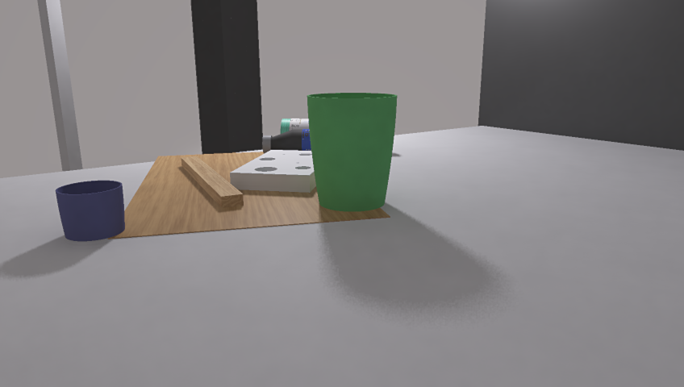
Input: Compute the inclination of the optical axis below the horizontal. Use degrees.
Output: 15
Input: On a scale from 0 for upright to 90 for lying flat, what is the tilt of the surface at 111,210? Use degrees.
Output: 2
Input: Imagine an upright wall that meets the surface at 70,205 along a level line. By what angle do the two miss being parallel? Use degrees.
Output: 2
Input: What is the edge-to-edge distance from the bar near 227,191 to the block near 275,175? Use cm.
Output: 0.6
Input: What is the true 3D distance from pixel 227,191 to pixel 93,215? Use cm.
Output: 15.4
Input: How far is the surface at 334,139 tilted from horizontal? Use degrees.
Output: 85
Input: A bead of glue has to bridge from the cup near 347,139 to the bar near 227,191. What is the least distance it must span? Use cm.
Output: 8.1
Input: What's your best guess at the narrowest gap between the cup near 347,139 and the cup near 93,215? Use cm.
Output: 19.1
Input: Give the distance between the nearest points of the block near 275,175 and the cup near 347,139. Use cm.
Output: 2.7
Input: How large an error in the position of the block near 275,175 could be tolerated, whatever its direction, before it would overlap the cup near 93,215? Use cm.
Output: 16.0
